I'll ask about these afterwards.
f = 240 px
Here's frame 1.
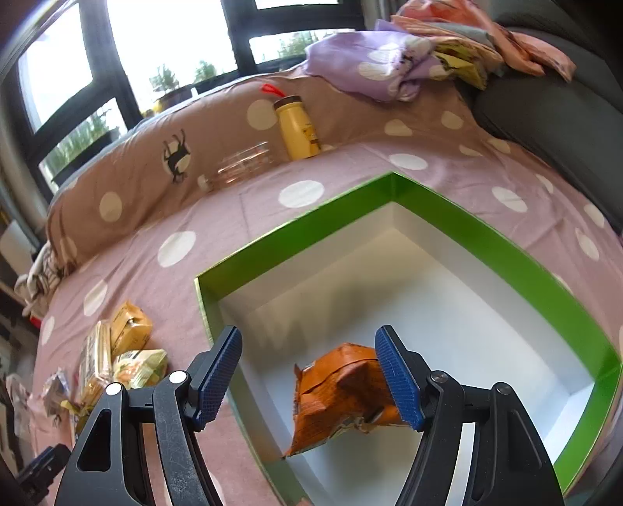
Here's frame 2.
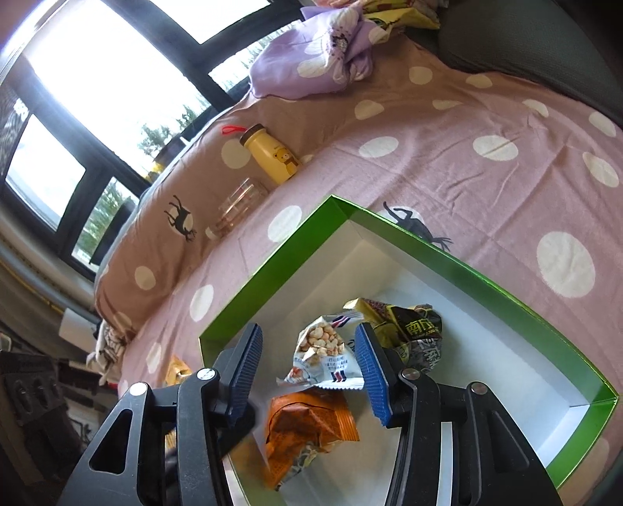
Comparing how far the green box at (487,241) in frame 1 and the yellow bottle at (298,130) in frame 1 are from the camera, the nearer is the green box.
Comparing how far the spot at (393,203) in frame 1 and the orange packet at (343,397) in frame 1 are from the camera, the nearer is the orange packet at (343,397) in frame 1.
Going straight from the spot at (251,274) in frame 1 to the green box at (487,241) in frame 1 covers 19.1 centimetres.
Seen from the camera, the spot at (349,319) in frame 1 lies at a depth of 19.7 centimetres.
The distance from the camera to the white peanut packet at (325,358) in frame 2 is 16.3 centimetres.
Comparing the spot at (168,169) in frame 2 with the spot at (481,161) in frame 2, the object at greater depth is the spot at (168,169) in frame 2.
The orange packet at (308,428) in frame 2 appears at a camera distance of 13.9 centimetres.
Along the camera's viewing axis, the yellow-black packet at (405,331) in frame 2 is 13.8 centimetres out.
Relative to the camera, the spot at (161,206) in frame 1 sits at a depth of 44.0 centimetres.
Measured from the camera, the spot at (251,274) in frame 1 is 19.7 centimetres away.
